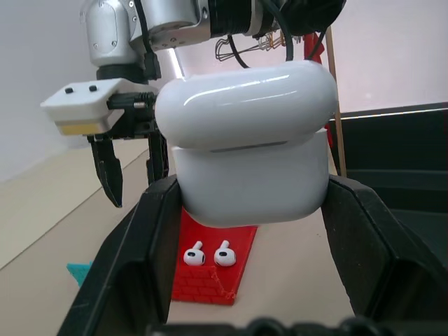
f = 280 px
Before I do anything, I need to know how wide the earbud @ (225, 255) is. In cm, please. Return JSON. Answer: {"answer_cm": 1.6}
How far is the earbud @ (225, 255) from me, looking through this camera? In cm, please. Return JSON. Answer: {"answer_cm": 22.4}
